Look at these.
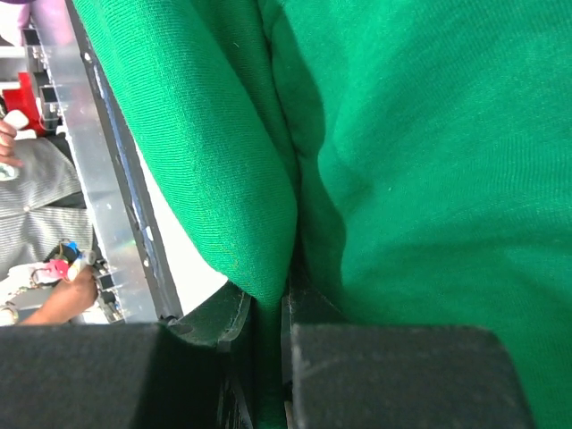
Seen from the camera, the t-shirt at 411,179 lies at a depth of 9.4 centimetres.
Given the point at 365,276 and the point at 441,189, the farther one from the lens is the point at 365,276.
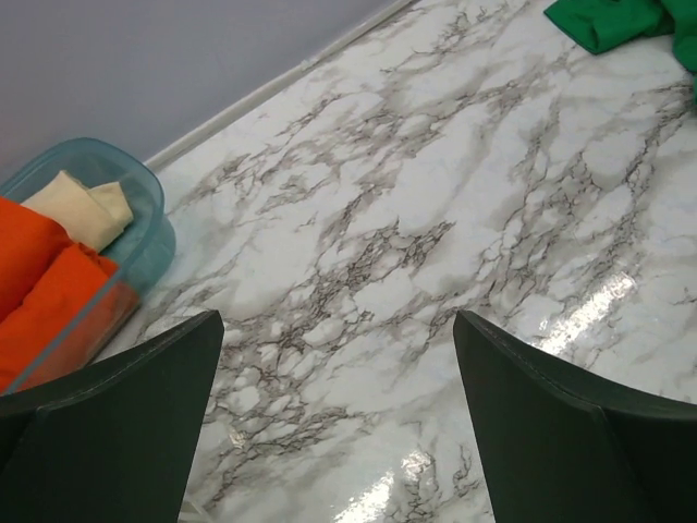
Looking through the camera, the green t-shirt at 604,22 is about 48.5 centimetres away.
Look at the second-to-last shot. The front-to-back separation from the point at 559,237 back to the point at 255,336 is 3.2 centimetres.
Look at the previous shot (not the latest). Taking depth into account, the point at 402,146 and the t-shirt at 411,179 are 0.9 centimetres apart.
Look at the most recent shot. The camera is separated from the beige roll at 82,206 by 48.3 centimetres.
